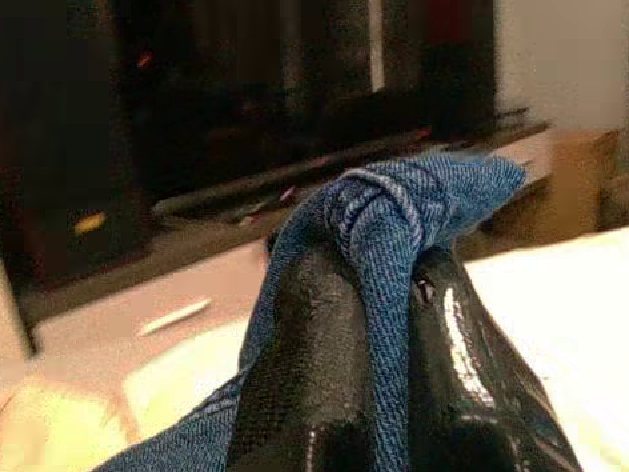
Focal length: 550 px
The segment joining the surface at <557, 268> and the surface at <301, 304> has a length of 0.627 m.
The segment joining the surface at <565, 307> and the surface at <68, 443> has a length of 0.462 m.
The segment joining the surface at <321, 267> and the surface at <520, 362> has a length of 0.028 m.
The depth gap between the surface at <520, 362> and the farther surface at <565, 307> is 0.474 m.
The camera is separated from the surface at <321, 267> by 0.074 m.
